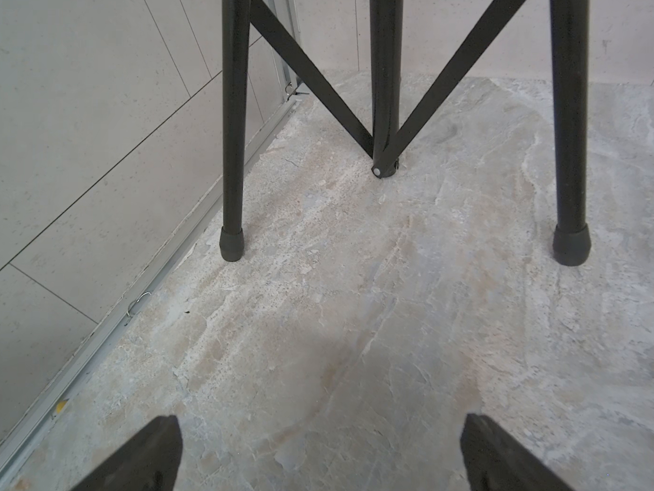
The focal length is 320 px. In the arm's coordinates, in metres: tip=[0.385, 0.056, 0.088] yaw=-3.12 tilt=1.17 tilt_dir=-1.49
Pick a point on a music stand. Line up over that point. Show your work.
Music stand: at (232, 144)
Where the gripper would land: (346, 466)
Error right in the image ≈ -0.052 m
Error up in the image ≈ 0.142 m
Image right, in the arm's axes = (cos(yaw), sin(yaw)) = (cos(-3.12), sin(-3.12)) = (-1.000, -0.022)
Image up, in the arm's axes = (-sin(yaw), cos(yaw)) = (0.022, -1.000)
Move = error right × image right + error up × image up = -0.052 × (-1.000, -0.022) + 0.142 × (0.022, -1.000) = (0.055, -0.141) m
Target = tip + move = (0.385, 0.056) + (0.055, -0.141) = (0.440, -0.085) m
Length of the move = √(0.055² + (-0.141)²) = 0.151 m
Lined up before the move (within 0.02 m)? 0.151 ≥ 0.02, so no
